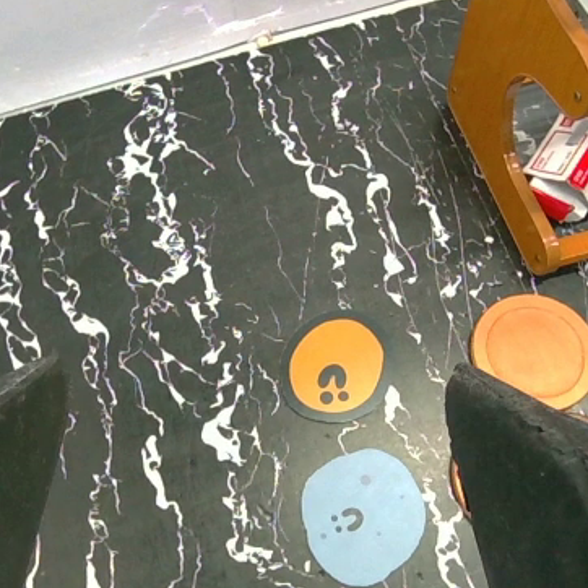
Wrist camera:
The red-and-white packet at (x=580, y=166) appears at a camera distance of 0.479 meters.
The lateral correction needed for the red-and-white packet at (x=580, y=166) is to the right.
